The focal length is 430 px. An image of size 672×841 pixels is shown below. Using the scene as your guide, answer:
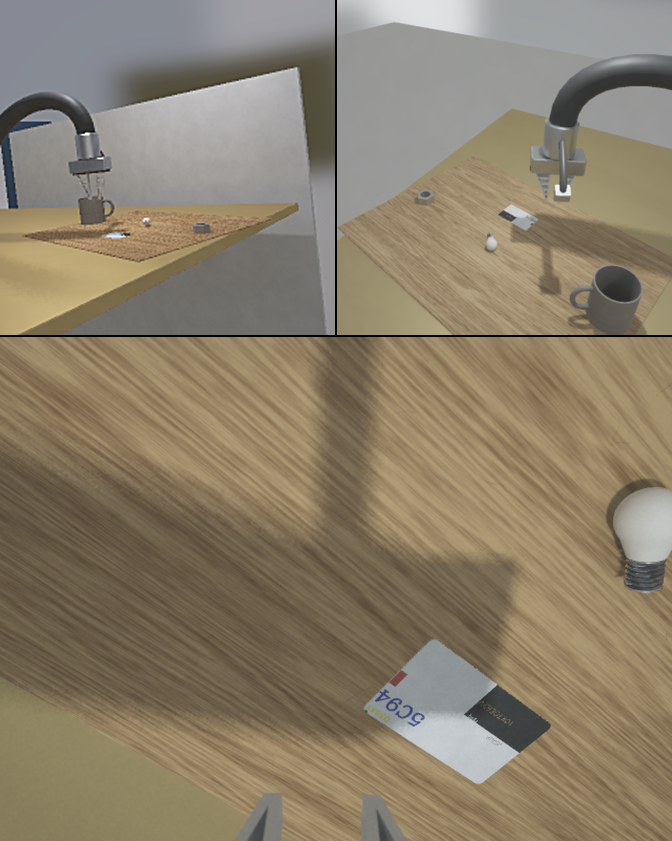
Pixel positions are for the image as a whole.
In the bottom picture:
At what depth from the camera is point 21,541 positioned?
18.7cm

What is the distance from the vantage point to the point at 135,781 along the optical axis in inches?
9.71

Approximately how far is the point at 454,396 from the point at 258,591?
11.5 cm

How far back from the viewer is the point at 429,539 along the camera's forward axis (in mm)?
189

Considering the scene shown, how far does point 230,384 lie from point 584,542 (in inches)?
6.35

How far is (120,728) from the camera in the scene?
0.23 meters

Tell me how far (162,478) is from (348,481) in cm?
7.7

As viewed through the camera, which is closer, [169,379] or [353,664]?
[169,379]

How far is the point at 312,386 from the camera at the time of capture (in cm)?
16.4

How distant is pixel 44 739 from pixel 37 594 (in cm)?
9.1

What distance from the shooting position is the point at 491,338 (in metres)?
0.16

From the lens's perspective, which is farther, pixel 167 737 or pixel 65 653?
pixel 167 737

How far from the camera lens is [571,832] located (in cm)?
26.3

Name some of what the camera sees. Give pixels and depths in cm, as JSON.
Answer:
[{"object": "bulb", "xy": [649, 535], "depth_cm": 16.6}, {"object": "card", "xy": [455, 713], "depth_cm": 22.5}]

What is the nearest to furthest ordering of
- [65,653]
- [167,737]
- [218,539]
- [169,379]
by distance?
1. [169,379]
2. [218,539]
3. [65,653]
4. [167,737]

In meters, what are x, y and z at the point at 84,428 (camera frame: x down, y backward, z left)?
(-0.063, -0.169, 0.099)

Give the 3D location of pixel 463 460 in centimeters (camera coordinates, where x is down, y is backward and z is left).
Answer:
(-5.2, -17.6, -5.1)

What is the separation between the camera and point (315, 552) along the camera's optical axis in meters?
0.19
